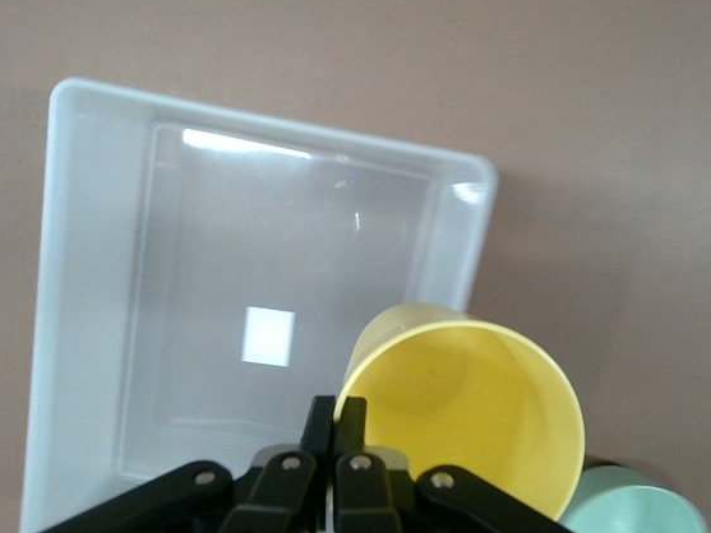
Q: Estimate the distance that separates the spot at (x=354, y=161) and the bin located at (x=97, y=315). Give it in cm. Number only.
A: 21.0
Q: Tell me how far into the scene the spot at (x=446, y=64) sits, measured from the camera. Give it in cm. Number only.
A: 34.7
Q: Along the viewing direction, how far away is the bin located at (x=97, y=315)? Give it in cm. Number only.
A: 34.7
